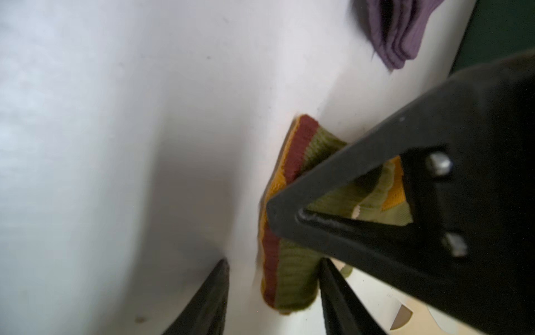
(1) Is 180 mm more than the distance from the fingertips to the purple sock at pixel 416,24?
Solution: Yes
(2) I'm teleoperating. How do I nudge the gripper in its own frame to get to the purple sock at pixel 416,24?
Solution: Right 79 mm / up 105 mm / forward 59 mm
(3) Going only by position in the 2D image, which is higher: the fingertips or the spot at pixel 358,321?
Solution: The fingertips
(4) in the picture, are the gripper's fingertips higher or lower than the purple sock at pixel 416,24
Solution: Lower
